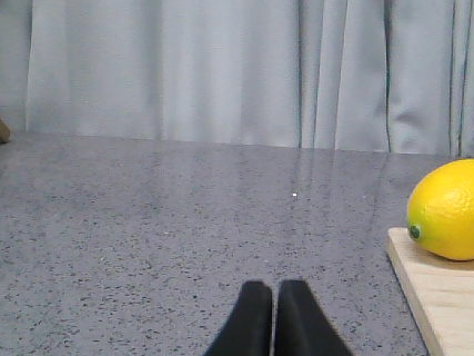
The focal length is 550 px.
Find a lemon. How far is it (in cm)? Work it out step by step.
Location: (466, 207)
Edges: (465, 159), (465, 259)
Size in pixels = 259 - 159 = 100 px
True size ≈ 6.8 cm
Depth = focal length × true size / size in pixels = 550 × 6.8 / 100 = 37.4 cm
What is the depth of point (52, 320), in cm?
31.5
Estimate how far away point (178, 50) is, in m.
0.734
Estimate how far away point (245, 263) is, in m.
0.398
